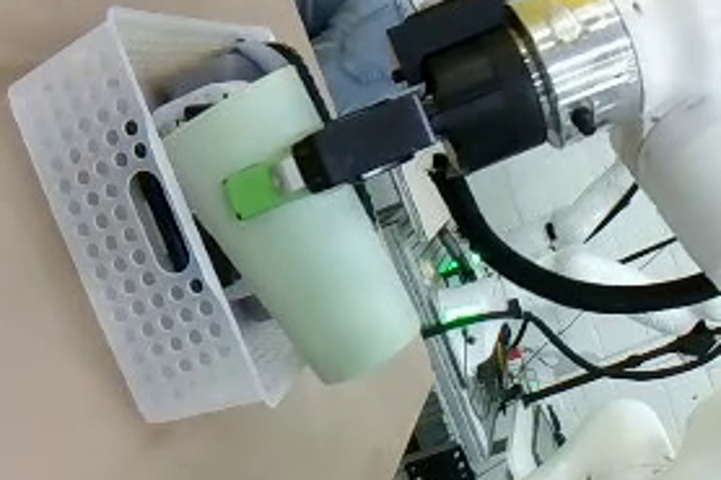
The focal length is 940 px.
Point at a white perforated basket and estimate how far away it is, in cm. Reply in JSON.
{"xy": [190, 354], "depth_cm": 46.0}
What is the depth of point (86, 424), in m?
0.43
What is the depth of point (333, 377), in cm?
52.6
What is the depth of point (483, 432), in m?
2.19
